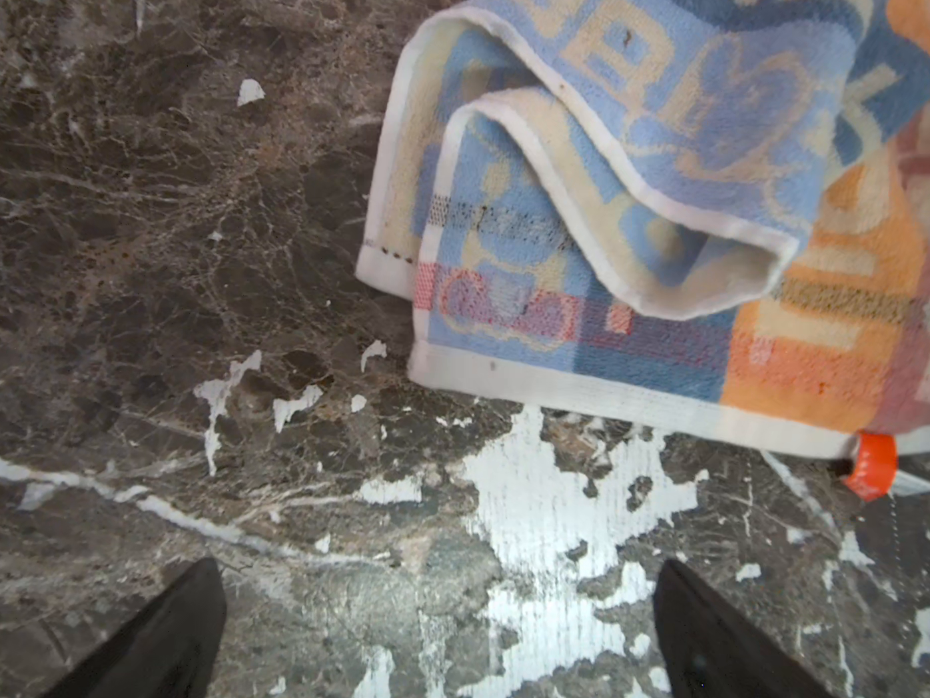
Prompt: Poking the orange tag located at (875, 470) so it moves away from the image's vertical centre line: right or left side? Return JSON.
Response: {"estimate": "left"}

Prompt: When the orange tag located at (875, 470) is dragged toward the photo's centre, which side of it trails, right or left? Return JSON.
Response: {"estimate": "right"}

